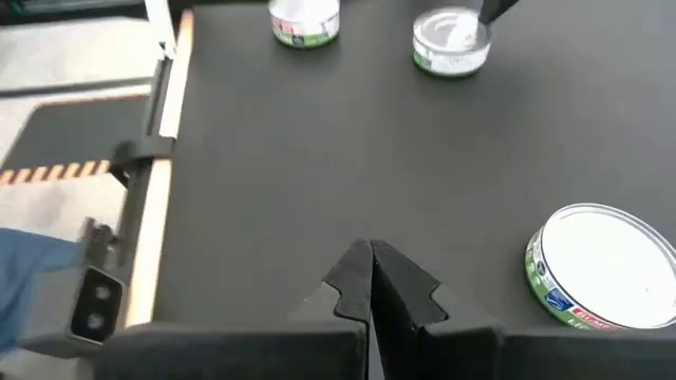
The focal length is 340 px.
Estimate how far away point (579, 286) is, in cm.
20.9
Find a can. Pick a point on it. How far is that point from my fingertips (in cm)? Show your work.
Where the fingertips would meet: at (373, 249), depth ≈ 10.9 cm
Can: at (451, 36), depth ≈ 37.3 cm
Forward = object depth - fingertip depth = 37.3 - 10.9 = 26.4 cm
Right of the fingertips ≈ 11.2 cm
Down from the fingertips ≈ -18.9 cm
Distance = √(forward² + right² + down²) = √(26.4² + 11.2² + (-18.9)²) = 34.3 cm
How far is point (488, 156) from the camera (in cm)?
31.2
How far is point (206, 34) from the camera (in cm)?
43.6
